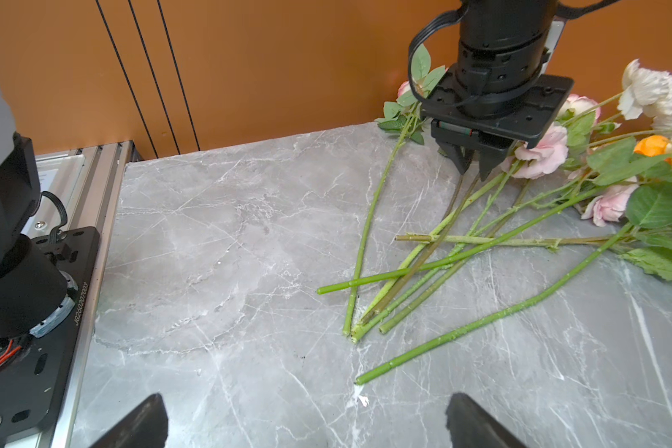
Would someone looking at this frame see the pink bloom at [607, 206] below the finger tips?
No.
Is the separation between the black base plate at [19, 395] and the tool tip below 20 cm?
No.
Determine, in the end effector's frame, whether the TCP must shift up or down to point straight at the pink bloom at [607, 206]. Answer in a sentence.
You'd move down.
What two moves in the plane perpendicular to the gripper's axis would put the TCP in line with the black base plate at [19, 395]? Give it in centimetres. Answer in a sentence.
You'd move 20.4 cm left and 9.4 cm down.
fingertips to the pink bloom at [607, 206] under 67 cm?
Yes.
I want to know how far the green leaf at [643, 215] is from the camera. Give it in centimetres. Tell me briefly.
Approximately 30.1 cm.
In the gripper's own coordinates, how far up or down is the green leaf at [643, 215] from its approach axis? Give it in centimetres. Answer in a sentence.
The gripper should go 2.2 cm down.
